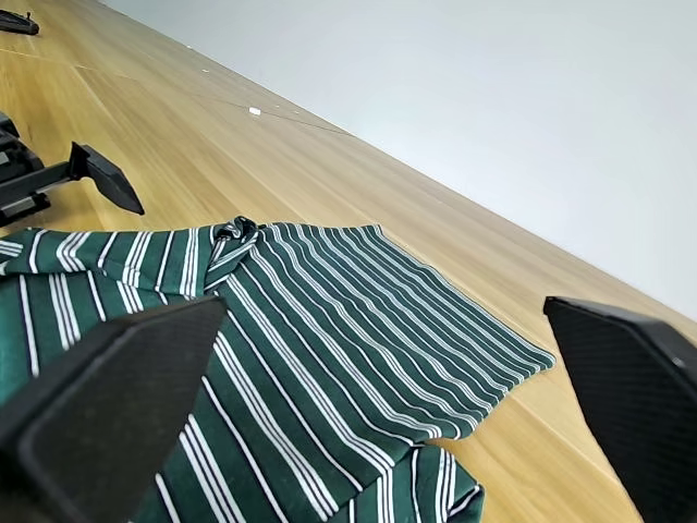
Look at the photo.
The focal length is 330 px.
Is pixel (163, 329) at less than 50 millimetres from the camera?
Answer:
Nope.
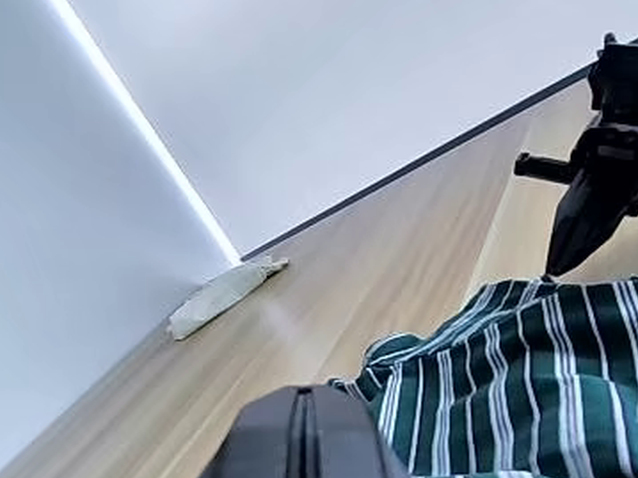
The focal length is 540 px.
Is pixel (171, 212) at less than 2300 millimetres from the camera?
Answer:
Yep.
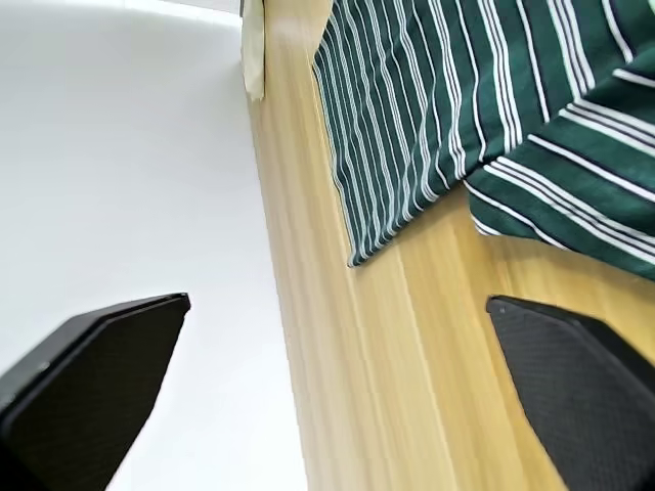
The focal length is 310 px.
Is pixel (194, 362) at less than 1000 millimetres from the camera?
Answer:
Yep.
